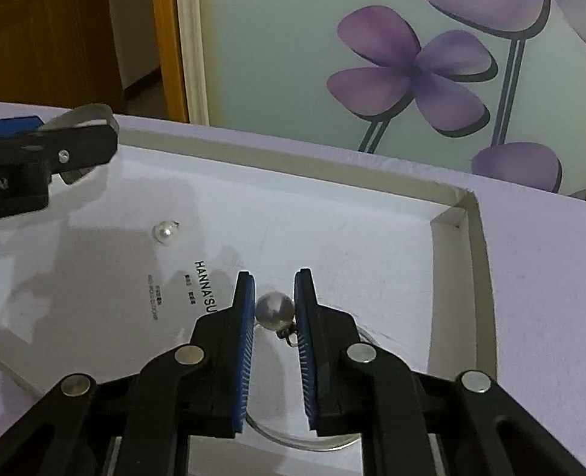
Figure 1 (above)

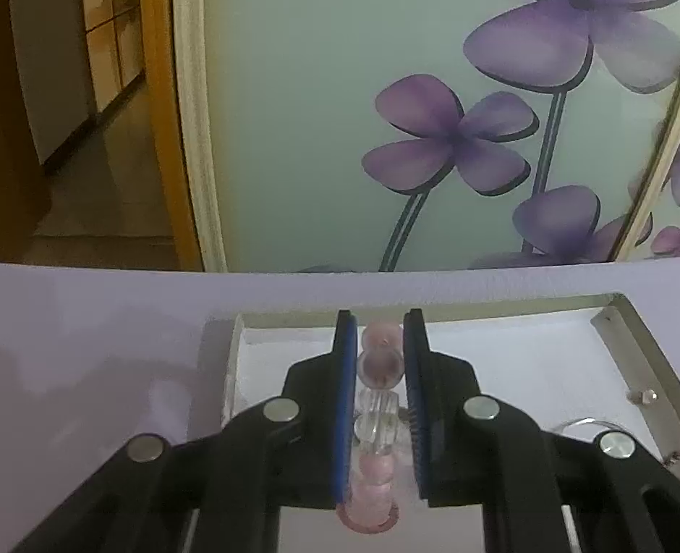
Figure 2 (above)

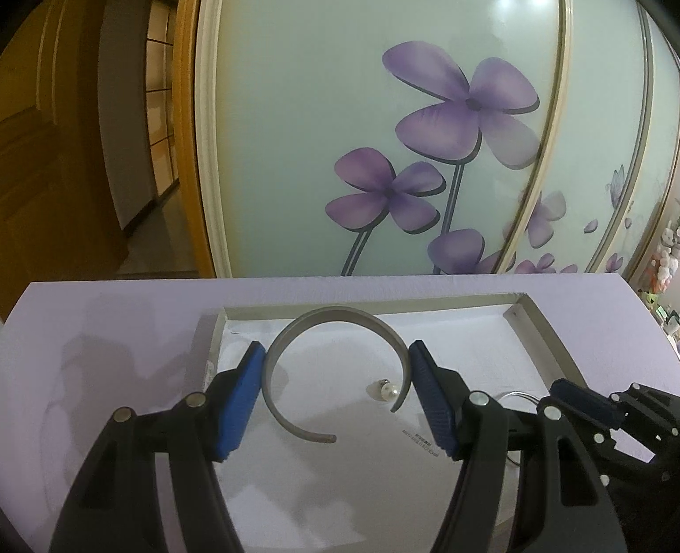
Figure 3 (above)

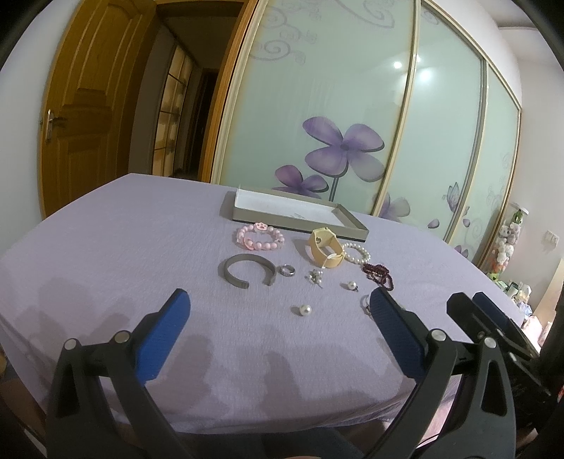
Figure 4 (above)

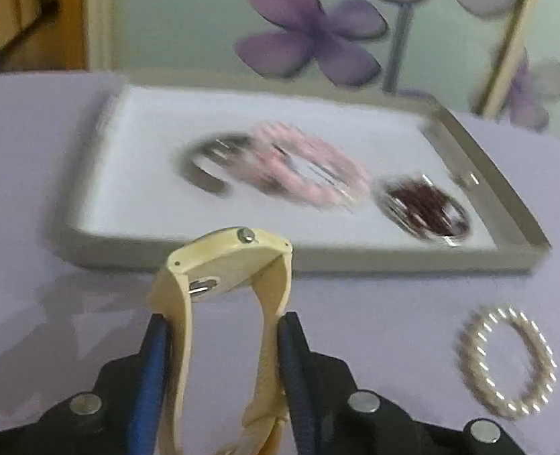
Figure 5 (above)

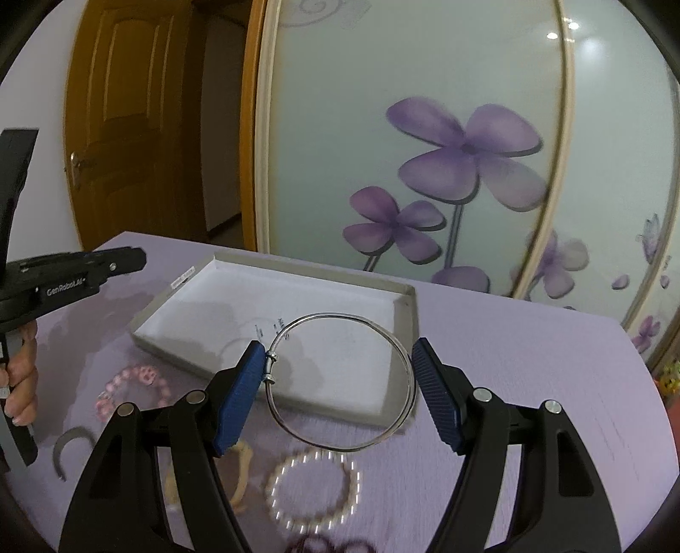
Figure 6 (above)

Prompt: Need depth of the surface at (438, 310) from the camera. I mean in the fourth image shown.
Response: The surface at (438, 310) sits 270 millimeters from the camera.

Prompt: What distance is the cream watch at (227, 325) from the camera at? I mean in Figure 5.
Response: The z-distance from the camera to the cream watch at (227, 325) is 186 millimeters.

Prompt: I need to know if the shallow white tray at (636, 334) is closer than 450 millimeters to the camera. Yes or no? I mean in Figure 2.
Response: yes

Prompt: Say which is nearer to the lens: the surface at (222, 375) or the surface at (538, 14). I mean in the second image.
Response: Looking at the surface at (222, 375) and the surface at (538, 14), the camera sits closer to the surface at (222, 375).

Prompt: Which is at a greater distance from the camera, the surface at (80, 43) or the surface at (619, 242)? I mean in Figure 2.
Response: Between the surface at (80, 43) and the surface at (619, 242), the object deeper in the scene is the surface at (80, 43).

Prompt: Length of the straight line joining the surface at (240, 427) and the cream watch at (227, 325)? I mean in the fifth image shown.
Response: The Euclidean distance from the surface at (240, 427) to the cream watch at (227, 325) measures 50 millimeters.

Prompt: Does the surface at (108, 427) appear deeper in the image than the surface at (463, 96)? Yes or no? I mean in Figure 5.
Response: no

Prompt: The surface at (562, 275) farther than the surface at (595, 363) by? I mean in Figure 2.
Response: The range offset of the surface at (562, 275) beyond the surface at (595, 363) is 74 millimeters.

